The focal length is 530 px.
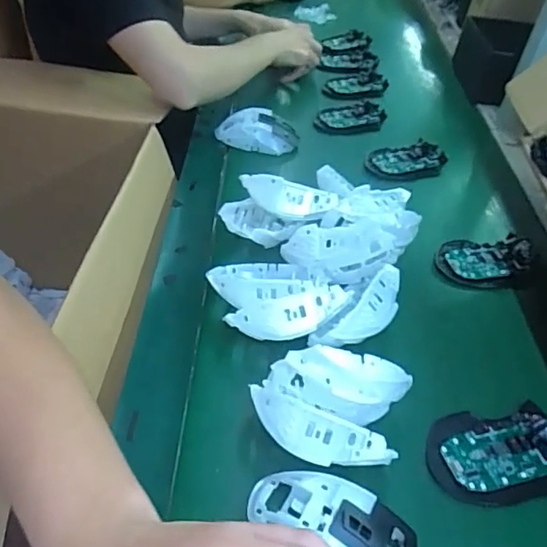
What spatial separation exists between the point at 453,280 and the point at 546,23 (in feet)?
1.33

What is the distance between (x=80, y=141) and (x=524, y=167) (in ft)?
2.01

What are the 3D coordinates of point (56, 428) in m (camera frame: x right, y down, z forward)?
(-0.118, 0.083, 0.281)

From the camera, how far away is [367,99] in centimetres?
84.0

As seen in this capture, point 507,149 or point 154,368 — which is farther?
point 507,149

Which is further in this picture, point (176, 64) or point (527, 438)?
point (176, 64)

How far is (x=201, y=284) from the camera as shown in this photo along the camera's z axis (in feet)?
1.72

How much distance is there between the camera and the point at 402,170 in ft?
2.35

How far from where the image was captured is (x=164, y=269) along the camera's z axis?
542mm

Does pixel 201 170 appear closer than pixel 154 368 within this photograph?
No

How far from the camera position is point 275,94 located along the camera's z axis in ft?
2.91

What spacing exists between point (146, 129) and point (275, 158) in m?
0.18

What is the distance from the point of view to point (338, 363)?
38.8 centimetres

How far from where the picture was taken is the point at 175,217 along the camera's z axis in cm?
60.9

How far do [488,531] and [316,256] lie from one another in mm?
259

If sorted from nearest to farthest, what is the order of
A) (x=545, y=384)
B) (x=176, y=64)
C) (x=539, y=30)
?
(x=545, y=384) < (x=176, y=64) < (x=539, y=30)

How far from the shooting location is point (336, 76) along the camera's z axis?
90.0 cm

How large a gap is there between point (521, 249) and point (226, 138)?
39.3cm

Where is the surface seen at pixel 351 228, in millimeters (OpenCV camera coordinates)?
(74, -44, 512)

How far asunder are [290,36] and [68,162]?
39.4 centimetres

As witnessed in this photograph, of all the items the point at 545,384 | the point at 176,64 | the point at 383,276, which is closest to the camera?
the point at 383,276

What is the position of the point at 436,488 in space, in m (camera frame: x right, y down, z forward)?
(0.120, 0.160, 0.402)

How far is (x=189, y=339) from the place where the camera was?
51.0 centimetres
